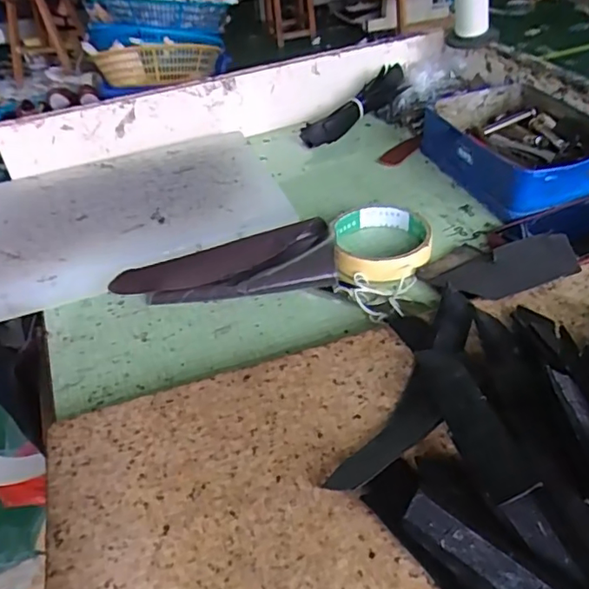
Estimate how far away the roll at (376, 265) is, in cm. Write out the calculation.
Opposite edges: (334, 244), (431, 244)
True size: about 8.1 cm
Apparent size = 431 - 334 = 97 px
Focal length: about 570 px
Depth = focal length * true size / apparent size = 570 * 8.1 / 97 = 47.6 cm
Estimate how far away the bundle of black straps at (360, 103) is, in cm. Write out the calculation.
Opposite edges: (304, 144), (403, 69)
True size: about 14.8 cm
Apparent size = sqrt((403 - 304)^2 + (144 - 69)^2) = 124 px
Depth = focal length * true size / apparent size = 570 * 14.8 / 124 = 68.0 cm
